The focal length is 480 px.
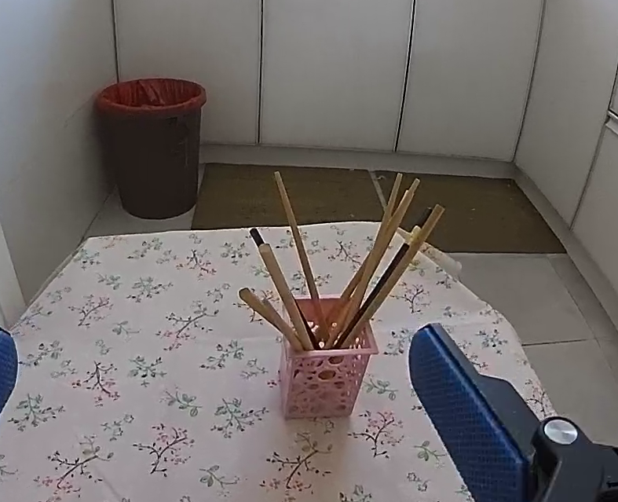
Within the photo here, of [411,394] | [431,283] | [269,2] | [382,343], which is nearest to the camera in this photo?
[411,394]

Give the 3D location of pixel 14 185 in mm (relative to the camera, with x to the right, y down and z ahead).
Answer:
(-499, -105, 711)

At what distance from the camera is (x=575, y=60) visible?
1043mm

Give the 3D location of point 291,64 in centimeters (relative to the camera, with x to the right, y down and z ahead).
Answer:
(-3.5, -49.3, 122.1)

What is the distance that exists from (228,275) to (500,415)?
548 mm

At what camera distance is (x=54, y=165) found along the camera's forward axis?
2.842 feet

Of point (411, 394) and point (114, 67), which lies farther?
point (114, 67)

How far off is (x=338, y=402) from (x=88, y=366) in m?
0.26

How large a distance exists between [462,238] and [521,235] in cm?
18.9

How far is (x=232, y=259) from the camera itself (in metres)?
0.64

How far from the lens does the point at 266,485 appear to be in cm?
39.6

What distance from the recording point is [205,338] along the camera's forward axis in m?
0.53

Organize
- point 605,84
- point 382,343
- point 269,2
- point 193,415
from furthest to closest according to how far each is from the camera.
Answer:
point 269,2
point 605,84
point 382,343
point 193,415

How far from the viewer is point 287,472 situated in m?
0.41

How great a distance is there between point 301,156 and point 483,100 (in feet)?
1.88

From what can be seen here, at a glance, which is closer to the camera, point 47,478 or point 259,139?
point 47,478

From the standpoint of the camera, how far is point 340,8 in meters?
1.14

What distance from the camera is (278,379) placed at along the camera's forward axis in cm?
49.6

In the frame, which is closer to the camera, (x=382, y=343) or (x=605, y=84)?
(x=382, y=343)

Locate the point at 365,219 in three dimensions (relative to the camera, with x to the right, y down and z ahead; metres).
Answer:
(0.147, -0.079, 1.250)

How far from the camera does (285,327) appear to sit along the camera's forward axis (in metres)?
0.35

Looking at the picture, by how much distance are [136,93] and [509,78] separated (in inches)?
41.52

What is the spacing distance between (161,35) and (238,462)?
1.10 meters
